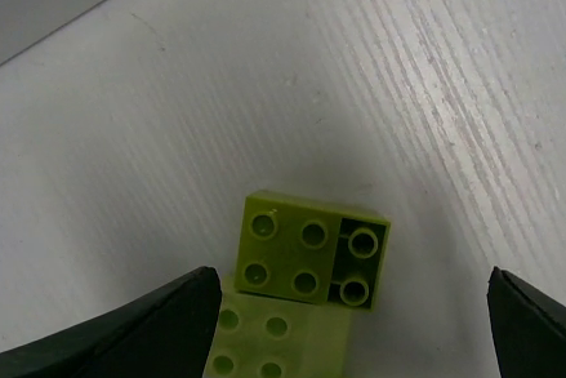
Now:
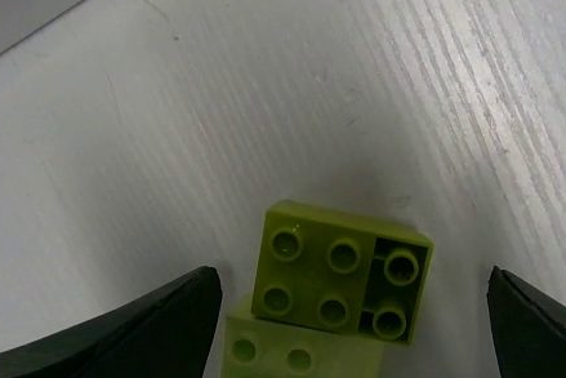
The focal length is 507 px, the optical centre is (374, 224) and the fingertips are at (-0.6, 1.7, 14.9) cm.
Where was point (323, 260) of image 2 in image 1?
[296, 238]
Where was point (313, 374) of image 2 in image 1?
[289, 339]
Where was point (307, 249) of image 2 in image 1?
[282, 229]
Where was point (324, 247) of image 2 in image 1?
[296, 226]
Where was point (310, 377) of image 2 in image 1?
[286, 342]
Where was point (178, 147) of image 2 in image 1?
[165, 146]
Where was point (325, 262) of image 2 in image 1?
[298, 240]
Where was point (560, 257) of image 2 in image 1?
[501, 235]
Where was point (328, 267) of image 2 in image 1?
[300, 244]
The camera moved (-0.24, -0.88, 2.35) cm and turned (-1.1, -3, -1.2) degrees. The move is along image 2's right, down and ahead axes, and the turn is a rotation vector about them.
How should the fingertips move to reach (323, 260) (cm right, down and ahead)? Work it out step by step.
Match in image 1: (296, 238)
Lens distortion: small
Corrected for the turn = (296, 238) rotated by (1.1, 3, 1.2) degrees = (323, 227)
Shift in y = 227 - 260 = -33 px
Pixels from centre = 227 - 224 = 3 px
Depth = (focal length × move down - pixels from centre × move ahead) / shift = (507 × (-0.88) - 3 × 2.35) / (-33) = (-446.16 - 7.05) / (-33) = -453.21 / (-33) = 13.7 cm
Right of the camera = (x - centre x) × depth / focal length = (323 - 374) × 13.7 / 507 = -1.4 cm
Down from the camera = (y - centre y) × depth / focal length = (260 - 224) × 13.7 / 507 = 1.0 cm
Offset = (right, down, depth) - fingertips = (-1.4, 1.0, 13.7) - (-0.6, 1.7, 14.9) = (-0.8, -0.7, -1.2) cm
Between the fingers? maybe
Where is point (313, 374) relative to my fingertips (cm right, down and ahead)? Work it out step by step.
Match in image 1: (289, 339)
Lens distortion: small
Corrected for the turn = (289, 339) rotated by (1.1, 3, 1.2) degrees = (314, 326)
Shift in y = 326 - 374 = -48 px
Pixels from centre = 326 - 224 = 102 px
Depth = (focal length × move down - pixels from centre × move ahead) / shift = (507 × (-0.88) - 102 × 2.35) / (-48) = (-446.16 - 239.7) / (-48) = -685.86 / (-48) = 14.3 cm
Right of the camera = (x - centre x) × depth / focal length = (313 - 374) × 14.3 / 507 = -1.7 cm
Down from the camera = (y - centre y) × depth / focal length = (374 - 224) × 14.3 / 507 = 4.2 cm
Offset = (right, down, depth) - fingertips = (-1.7, 4.2, 14.3) - (-0.6, 1.7, 14.9) = (-1.1, 2.5, -0.6) cm
Between the fingers? maybe
